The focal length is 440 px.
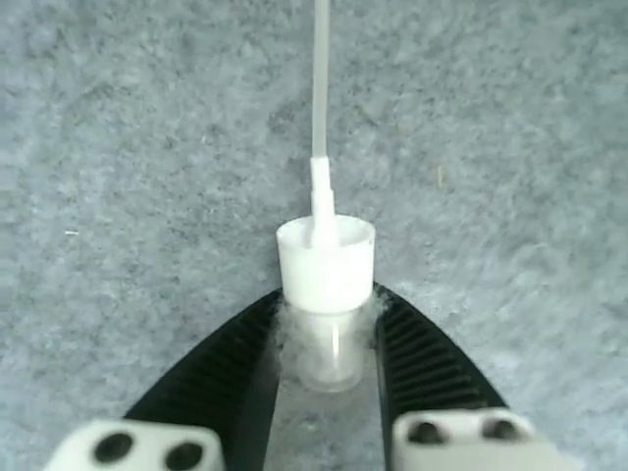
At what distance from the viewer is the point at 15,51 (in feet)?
0.320

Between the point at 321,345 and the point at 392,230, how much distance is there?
1.35 inches

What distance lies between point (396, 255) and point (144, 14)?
0.081 metres

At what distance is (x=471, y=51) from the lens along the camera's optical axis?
0.099 m

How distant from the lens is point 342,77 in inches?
3.97

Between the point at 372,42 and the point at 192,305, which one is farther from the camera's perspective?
the point at 192,305

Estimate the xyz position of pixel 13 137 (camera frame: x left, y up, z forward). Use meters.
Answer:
(0.070, 0.023, 0.104)

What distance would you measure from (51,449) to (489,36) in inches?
6.58

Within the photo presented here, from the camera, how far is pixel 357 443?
13.7 centimetres

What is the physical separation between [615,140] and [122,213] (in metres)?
0.122

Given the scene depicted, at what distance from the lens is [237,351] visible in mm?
103

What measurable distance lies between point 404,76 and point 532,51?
0.029m

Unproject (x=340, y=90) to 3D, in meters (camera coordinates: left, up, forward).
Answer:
(-0.006, 0.033, 0.102)

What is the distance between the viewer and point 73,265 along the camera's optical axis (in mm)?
115

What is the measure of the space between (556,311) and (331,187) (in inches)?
2.83

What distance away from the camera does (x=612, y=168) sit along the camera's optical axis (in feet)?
0.357

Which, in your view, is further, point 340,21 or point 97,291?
point 97,291

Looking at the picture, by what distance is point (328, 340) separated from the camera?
110 mm

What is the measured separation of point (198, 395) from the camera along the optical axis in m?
0.090

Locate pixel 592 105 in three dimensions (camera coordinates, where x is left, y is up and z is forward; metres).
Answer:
(-0.065, 0.030, 0.104)
